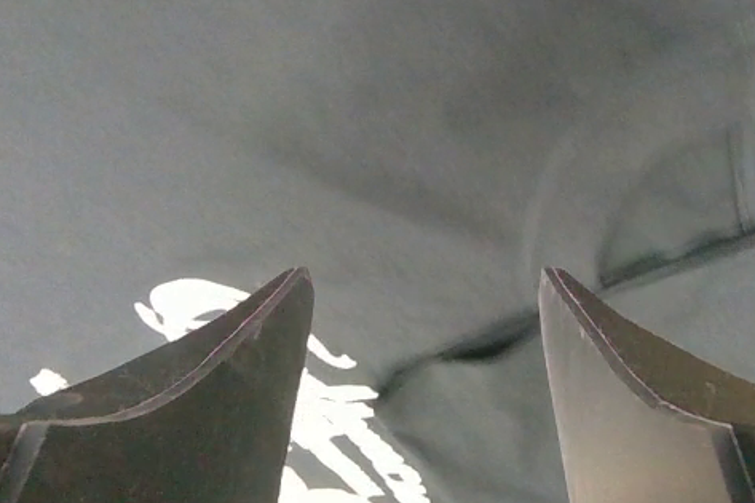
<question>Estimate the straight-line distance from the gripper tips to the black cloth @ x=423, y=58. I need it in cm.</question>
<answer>8.5 cm.</answer>
